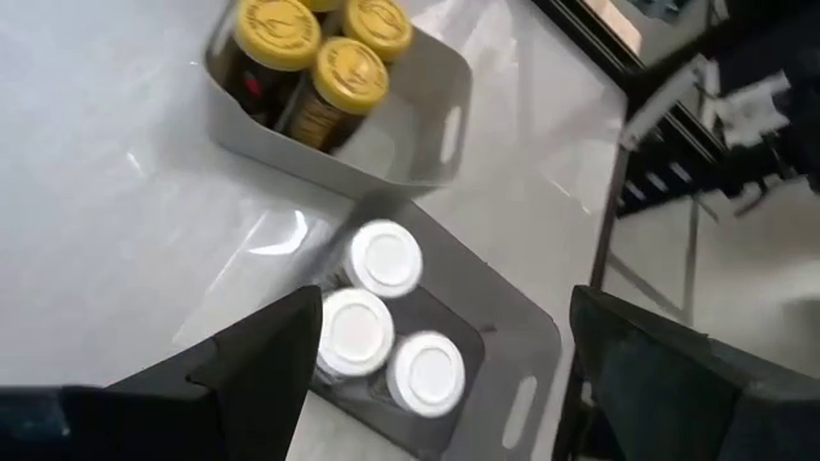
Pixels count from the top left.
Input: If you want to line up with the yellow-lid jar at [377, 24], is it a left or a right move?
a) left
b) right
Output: a) left
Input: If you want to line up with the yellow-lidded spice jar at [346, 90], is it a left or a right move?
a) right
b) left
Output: b) left
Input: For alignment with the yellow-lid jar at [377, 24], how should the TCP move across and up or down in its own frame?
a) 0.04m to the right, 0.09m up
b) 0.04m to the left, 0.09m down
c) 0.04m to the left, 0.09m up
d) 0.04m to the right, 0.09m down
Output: c) 0.04m to the left, 0.09m up
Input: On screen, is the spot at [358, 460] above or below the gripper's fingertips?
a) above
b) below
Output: b) below
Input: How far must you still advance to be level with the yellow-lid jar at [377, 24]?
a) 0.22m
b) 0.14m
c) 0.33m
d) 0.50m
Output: a) 0.22m
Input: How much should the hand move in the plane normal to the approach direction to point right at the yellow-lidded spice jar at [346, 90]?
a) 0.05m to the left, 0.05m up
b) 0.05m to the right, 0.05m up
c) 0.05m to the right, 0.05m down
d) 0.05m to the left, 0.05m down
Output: a) 0.05m to the left, 0.05m up
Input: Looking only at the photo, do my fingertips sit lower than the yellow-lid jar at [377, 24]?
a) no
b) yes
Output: b) yes
